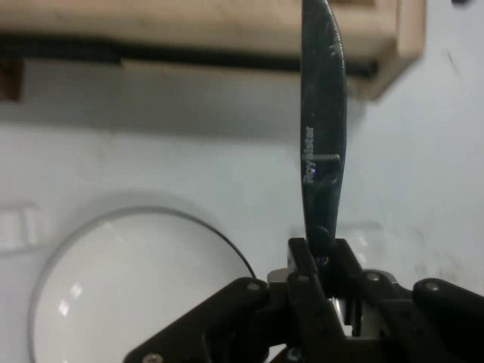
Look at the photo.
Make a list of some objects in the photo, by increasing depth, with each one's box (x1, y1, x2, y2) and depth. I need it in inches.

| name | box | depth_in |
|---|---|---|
| wooden box | [0, 0, 426, 99] | 11.0 |
| white plate | [30, 208, 250, 363] | 15.0 |

